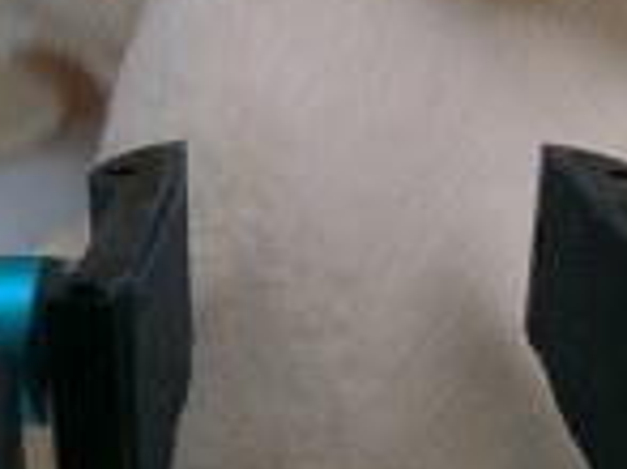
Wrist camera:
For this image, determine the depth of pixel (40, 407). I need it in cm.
7.8

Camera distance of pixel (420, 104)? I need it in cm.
15.0

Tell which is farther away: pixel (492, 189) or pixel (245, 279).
pixel (492, 189)

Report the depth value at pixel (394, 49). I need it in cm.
15.4

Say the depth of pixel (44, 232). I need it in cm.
16.8

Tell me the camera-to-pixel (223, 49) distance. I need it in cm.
14.3

